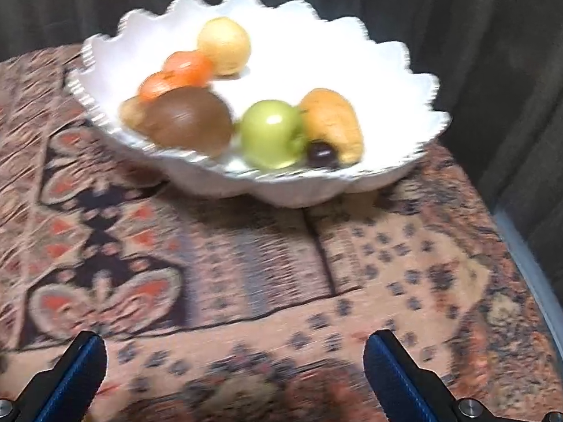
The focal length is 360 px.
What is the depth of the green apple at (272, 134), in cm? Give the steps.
Physical span ≈ 4.3 cm
Edge pixels: (239, 141), (303, 128)
Apparent span = sqrt((303 - 239)^2 + (141 - 128)^2) = 65 px
Distance = focal length * physical span / apparent span = 360 * 4.3 / 65 = 23.8 cm
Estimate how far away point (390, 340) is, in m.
0.10
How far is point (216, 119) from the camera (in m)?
0.22
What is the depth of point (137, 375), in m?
0.17
